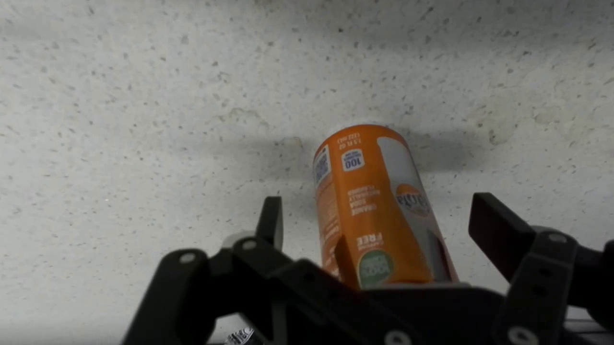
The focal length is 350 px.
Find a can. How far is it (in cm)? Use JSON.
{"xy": [384, 249], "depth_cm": 13.6}
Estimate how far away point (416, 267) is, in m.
0.131
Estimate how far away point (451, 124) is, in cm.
19.7
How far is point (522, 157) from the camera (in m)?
0.220
